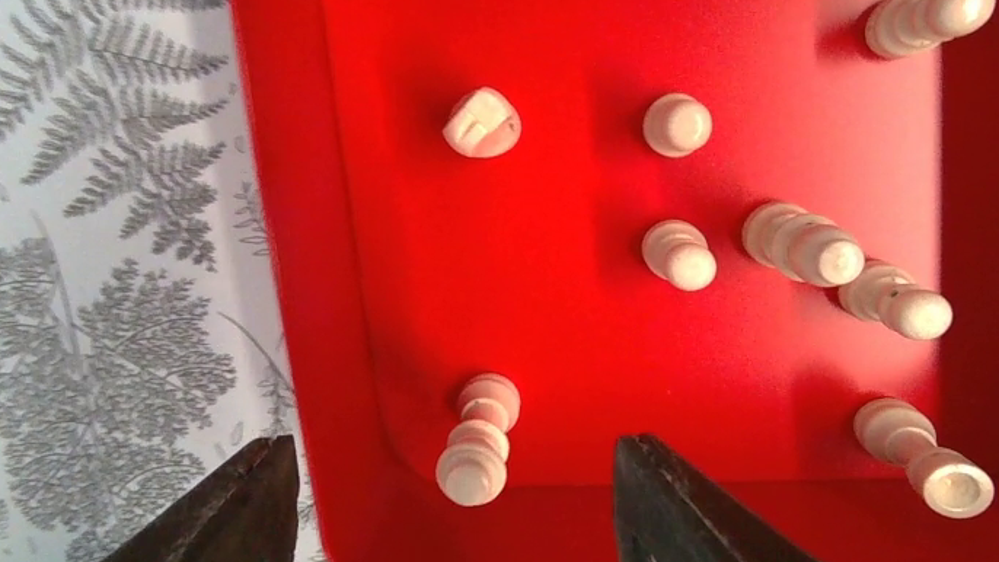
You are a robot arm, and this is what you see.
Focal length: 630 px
<question>How far does the tray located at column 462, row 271 sit to either side of the jaws?</question>
<answer>0.3cm right</answer>
<question>find the forward offset of the tray from the fingertips along the gripper's pointing direction</question>
<answer>9.0cm</answer>
